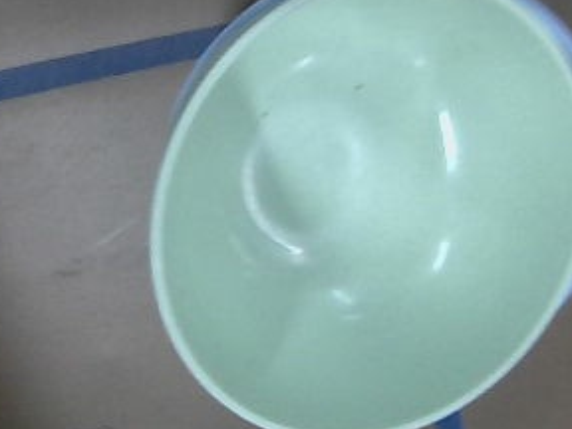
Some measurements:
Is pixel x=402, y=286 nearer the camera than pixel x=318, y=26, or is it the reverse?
pixel x=318, y=26
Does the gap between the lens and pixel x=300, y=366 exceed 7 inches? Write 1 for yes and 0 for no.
1
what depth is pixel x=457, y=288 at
12.1 inches
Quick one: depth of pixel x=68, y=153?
12.9 inches
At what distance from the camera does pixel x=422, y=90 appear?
11.9 inches
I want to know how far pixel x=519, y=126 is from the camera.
11.4 inches
